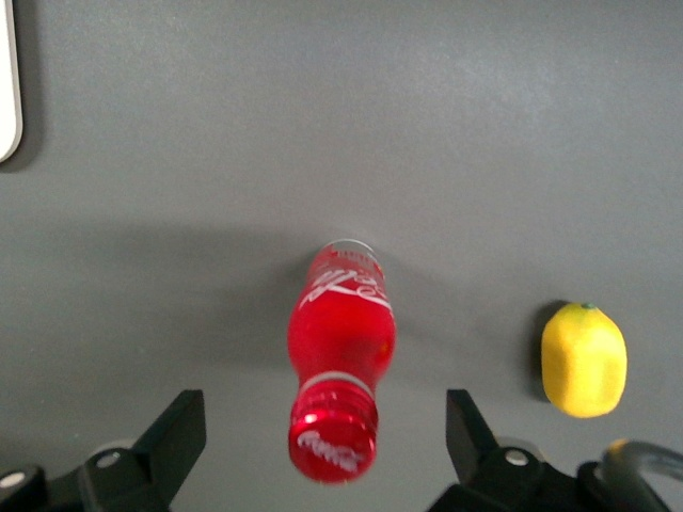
In the real world, how long is the lemon?
[1] 7.8 centimeters
[2] 16.0 centimeters
[3] 32.8 centimeters
[1]
Give the depth of the lemon relative to the camera.
[1] 26.4 centimeters
[2] 12.7 centimeters
[1]
